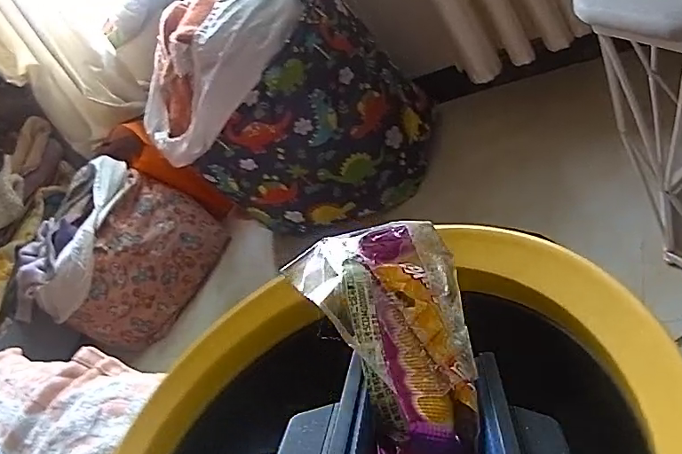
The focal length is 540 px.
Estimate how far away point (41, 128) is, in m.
1.487
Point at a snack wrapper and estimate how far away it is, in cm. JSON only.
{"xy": [384, 286], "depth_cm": 12.2}
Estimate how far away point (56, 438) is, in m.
0.309
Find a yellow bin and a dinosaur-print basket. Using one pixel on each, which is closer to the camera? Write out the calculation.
Yellow bin: pixel (597, 358), depth ~ 15.1 cm
Dinosaur-print basket: pixel (330, 138), depth ~ 106.2 cm
Comparison: 15.1 < 106.2
Closer to the camera: yellow bin
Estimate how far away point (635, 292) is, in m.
0.773
